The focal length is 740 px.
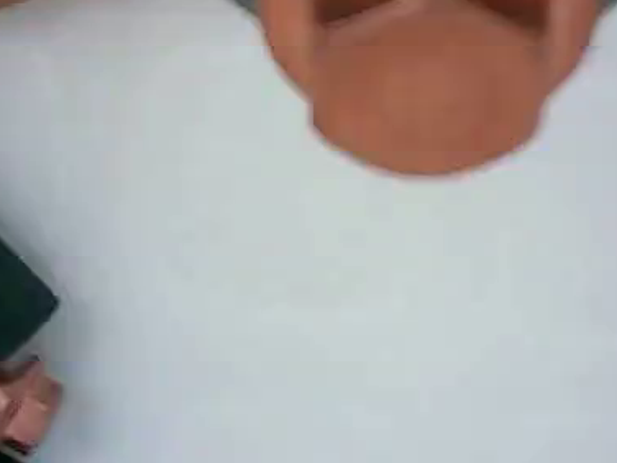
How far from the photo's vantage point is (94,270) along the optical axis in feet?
0.792

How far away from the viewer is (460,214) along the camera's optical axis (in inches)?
10.53

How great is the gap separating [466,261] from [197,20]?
124mm

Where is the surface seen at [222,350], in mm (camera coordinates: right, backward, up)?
(-29, -249, -40)

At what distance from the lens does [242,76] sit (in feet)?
0.820

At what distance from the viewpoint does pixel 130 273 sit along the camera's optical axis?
244mm

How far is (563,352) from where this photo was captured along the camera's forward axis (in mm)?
271

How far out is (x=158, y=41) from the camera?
24.5 centimetres

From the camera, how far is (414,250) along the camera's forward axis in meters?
0.263

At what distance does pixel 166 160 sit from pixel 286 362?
0.078 metres

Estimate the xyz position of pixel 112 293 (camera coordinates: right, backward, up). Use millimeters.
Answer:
(-65, -243, -21)

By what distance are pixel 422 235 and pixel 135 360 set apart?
106mm

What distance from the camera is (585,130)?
279mm

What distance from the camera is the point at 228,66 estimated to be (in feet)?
0.818

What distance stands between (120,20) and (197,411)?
0.436 ft

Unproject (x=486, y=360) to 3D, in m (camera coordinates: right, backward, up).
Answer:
(0.059, -0.265, -0.043)

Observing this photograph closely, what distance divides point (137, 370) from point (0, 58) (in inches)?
4.43

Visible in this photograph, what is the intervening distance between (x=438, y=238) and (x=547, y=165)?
0.160 feet
